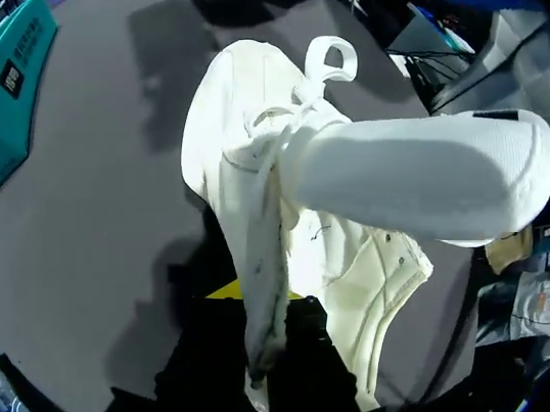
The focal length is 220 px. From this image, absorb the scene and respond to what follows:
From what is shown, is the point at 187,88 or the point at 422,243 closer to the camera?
the point at 187,88

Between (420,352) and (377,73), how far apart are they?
447 mm

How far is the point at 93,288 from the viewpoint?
0.15 metres

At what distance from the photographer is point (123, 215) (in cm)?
16.9

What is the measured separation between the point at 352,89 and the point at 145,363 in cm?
41.1

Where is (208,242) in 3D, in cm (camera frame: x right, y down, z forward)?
(-5.9, 3.3, 18.4)

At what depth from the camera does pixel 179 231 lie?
18.0 centimetres

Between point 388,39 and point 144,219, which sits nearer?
point 144,219

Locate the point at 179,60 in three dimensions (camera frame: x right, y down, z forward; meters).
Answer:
(-0.115, -0.177, 0.201)

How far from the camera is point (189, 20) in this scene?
0.21m

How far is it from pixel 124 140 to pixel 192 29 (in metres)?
0.19

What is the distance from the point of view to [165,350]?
0.16 m

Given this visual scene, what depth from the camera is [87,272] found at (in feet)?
0.49

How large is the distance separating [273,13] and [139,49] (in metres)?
0.21

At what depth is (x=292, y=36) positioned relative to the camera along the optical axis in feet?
0.80

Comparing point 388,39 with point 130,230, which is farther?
point 388,39

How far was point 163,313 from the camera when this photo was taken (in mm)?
165
